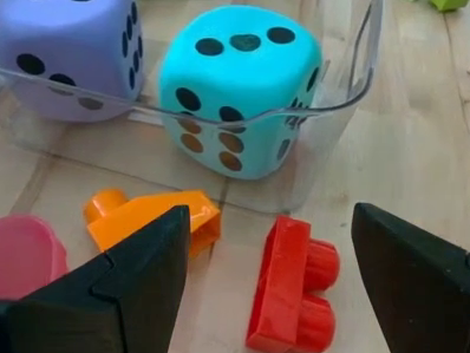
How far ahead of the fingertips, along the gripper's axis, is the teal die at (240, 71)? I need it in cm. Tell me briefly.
I'd say 11.0cm.
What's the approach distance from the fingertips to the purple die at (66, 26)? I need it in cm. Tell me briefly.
Something like 14.0cm.
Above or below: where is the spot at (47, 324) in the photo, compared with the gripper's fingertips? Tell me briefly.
In the photo, the spot at (47, 324) is below the gripper's fingertips.
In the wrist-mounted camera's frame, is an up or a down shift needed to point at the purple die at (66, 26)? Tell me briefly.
Shift up.
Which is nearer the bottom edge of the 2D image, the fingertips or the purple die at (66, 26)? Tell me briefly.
The fingertips are closer to the bottom edge than the purple die at (66, 26).
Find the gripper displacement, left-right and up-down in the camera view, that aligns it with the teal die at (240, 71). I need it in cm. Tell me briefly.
Move 1.0cm left and 2.6cm up.
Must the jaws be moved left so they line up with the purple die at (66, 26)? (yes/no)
yes
